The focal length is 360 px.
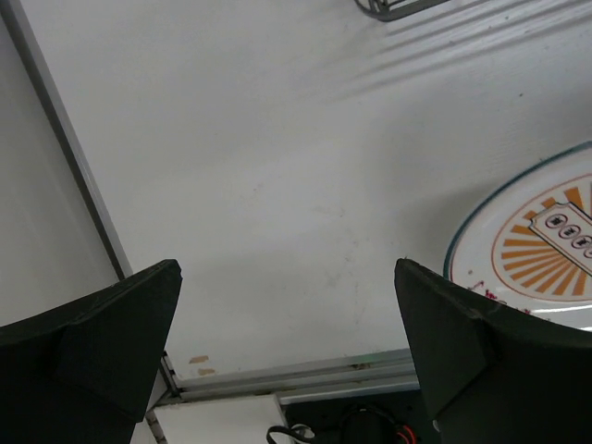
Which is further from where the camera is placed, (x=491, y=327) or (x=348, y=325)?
(x=348, y=325)

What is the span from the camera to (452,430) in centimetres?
9.3

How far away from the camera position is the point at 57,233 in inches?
18.39

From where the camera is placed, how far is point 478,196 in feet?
1.07

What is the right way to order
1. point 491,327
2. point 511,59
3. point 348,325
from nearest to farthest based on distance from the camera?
point 491,327 → point 511,59 → point 348,325

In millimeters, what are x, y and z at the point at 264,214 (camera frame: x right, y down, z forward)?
(-37, -14, 393)

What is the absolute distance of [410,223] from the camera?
1.141ft

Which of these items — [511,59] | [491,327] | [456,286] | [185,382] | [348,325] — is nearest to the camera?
[491,327]

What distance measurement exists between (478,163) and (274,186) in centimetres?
19.6

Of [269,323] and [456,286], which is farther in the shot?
[269,323]

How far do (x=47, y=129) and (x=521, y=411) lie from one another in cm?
58.9

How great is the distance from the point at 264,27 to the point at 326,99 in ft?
0.30

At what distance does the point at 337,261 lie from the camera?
0.38 metres

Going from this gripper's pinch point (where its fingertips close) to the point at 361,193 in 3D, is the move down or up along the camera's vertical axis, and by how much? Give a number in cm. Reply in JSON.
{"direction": "up", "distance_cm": 4.9}

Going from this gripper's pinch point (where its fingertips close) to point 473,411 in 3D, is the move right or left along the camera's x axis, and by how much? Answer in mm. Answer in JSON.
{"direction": "right", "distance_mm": 45}

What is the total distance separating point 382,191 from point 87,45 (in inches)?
14.41

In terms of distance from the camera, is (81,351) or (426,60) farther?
(426,60)

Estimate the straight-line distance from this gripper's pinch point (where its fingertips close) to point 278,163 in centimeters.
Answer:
24.0

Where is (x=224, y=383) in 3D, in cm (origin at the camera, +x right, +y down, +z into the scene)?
(-9.6, 20.2, 46.6)

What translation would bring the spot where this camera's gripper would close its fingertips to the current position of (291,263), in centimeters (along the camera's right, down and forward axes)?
(-0.2, 2.3, 24.8)

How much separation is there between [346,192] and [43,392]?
1.035ft

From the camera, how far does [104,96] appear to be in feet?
1.35

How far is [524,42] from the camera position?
29.3 centimetres

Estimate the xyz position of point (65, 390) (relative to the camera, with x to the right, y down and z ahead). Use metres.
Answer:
(-0.050, 0.035, 0.077)

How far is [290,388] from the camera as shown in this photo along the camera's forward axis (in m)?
0.44

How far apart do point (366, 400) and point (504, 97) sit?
1.107 feet

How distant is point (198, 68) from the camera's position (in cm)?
37.4
